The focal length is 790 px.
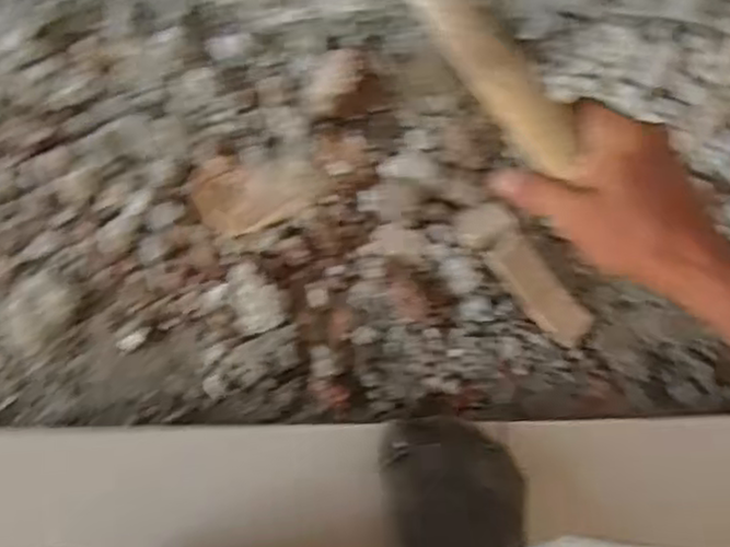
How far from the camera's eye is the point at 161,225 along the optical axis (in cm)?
56.7

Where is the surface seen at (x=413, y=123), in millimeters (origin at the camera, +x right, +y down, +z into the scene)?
(38, -118, 621)

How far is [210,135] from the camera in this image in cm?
58.3

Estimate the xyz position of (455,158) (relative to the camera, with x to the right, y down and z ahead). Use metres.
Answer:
(0.071, -0.090, 0.620)

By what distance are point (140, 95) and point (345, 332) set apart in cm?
22.9

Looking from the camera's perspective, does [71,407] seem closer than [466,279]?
Yes

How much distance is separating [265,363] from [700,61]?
16.73 inches

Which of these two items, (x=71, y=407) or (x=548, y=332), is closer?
(x=71, y=407)

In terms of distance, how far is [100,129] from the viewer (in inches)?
22.43

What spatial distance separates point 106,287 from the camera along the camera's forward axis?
571 mm

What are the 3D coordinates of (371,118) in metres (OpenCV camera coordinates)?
(0.005, -0.119, 0.611)

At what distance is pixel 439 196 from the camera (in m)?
0.61

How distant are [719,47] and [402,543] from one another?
1.518 feet

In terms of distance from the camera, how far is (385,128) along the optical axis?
0.61m

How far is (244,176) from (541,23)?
0.854 ft

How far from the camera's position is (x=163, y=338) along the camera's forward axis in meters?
0.57

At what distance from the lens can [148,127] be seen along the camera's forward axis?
57.3 cm

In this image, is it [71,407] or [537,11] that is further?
[537,11]

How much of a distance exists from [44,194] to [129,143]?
0.226ft

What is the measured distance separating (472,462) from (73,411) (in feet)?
0.93

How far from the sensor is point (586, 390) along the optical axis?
0.62 meters
